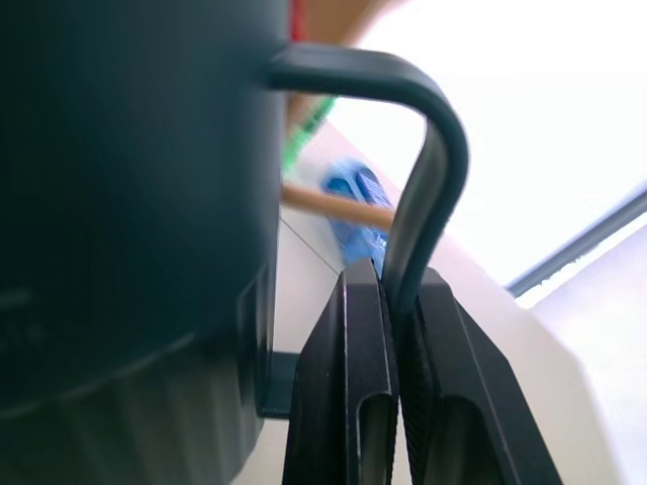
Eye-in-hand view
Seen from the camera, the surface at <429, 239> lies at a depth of 3 inches.
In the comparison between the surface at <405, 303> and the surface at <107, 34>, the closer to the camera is the surface at <107, 34>.
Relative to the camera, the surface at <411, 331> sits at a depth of 3 inches.
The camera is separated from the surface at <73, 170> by 2 inches.
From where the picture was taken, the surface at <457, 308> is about 3 inches away.
